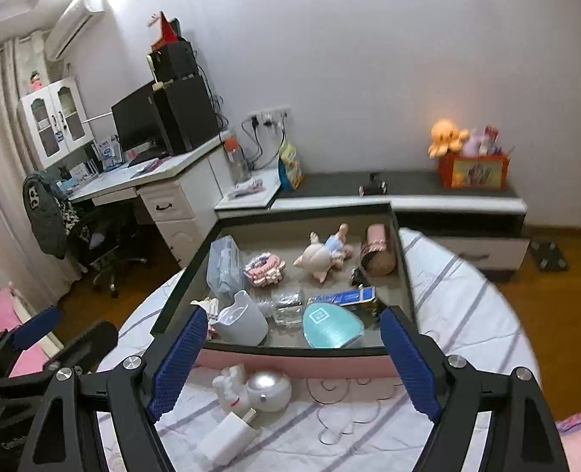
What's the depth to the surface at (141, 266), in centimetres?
It's roughly 181.9 centimetres from the lens.

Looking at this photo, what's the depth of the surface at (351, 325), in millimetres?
I'd say 236 millimetres.

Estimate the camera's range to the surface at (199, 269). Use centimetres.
It's roughly 36.7 centimetres from the lens.

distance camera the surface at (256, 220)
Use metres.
I'd say 0.420 metres.

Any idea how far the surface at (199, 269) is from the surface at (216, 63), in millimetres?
Looks like 1310 millimetres.

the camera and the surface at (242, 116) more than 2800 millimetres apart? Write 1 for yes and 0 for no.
0

